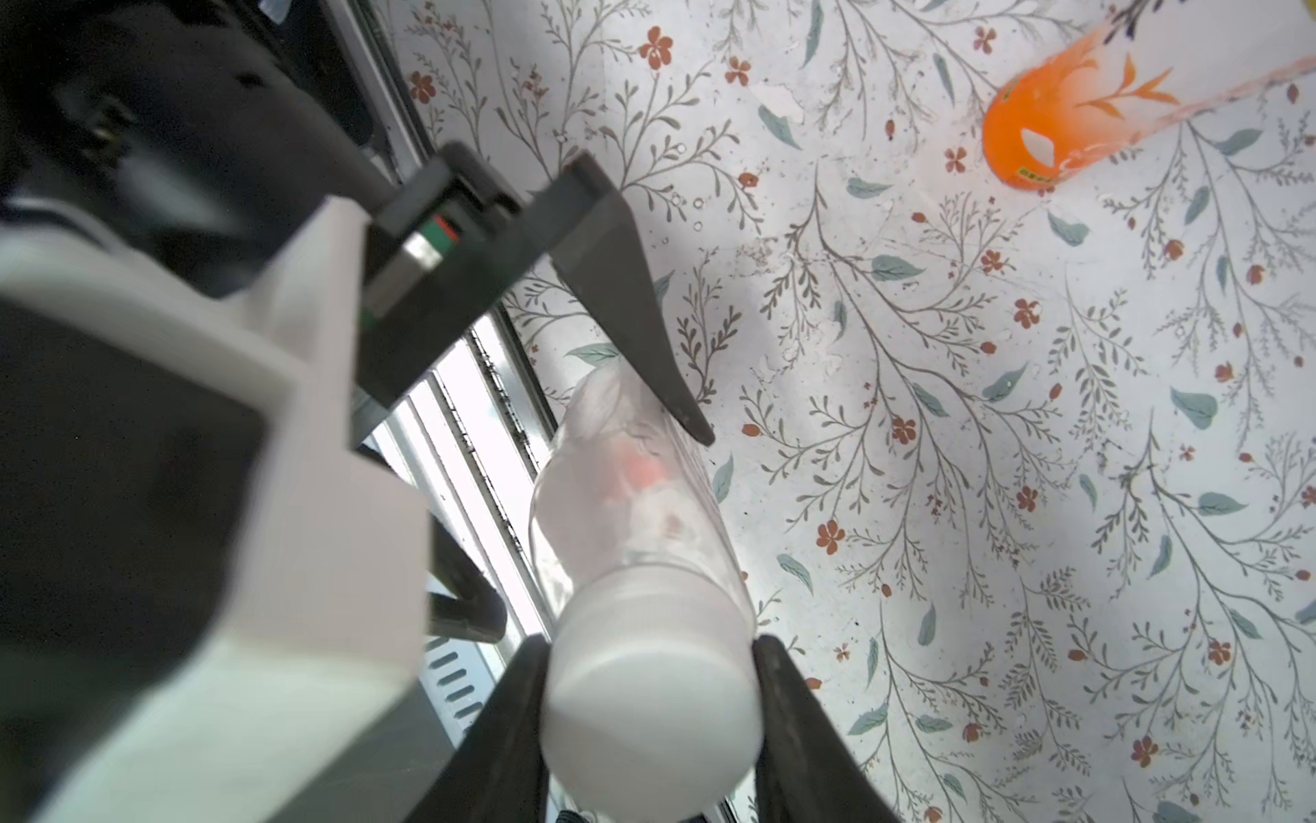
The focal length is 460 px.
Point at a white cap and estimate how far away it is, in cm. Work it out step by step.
Location: (651, 727)
Edge pixels: (545, 694), (759, 694)
Size in the image = 759 − 545 = 214 px
Actual size ≈ 3.6 cm
Distance = focal length × actual size / size in the image = 460 × 3.6 / 214 = 7.7 cm
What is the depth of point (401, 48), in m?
0.248
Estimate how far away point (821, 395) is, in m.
0.271
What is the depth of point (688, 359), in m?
0.268
